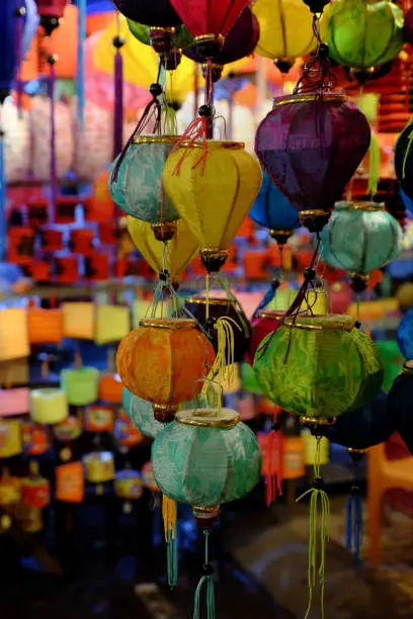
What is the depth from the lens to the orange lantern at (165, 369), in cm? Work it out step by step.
Edges: (127, 389), (195, 321)
True size parallel to the image plane ~ 9.1 cm
Size in the image = sqrt((195 - 127)**2 + (389 - 321)**2) = 96 px
Focal length ~ 820 px
Distance from the camera = focal length * true size / size in the image = 820 * 9.1 / 96 = 77.7 cm
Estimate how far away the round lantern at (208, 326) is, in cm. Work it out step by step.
Edges: (198, 296), (240, 362)
True size parallel to the image plane ~ 8.2 cm
Size in the image = sqrt((240 - 198)**2 + (362 - 296)**2) = 78 px
Distance from the camera = focal length * true size / size in the image = 820 * 8.2 / 78 = 86.2 cm
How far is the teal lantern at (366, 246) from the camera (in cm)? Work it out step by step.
Edges: (383, 205), (326, 263)
True size parallel to the image plane ~ 9.5 cm
Size in the image = sqrt((383 - 326)**2 + (263 - 205)**2) = 81 px
Distance from the camera = focal length * true size / size in the image = 820 * 9.5 / 81 = 96.2 cm
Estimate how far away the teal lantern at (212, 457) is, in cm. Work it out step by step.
Edges: (150, 458), (261, 458)
True size parallel to the image plane ~ 10.0 cm
Size in the image = 261 - 150 = 111 px
Distance from the camera = focal length * true size / size in the image = 820 * 10.0 / 111 = 73.9 cm
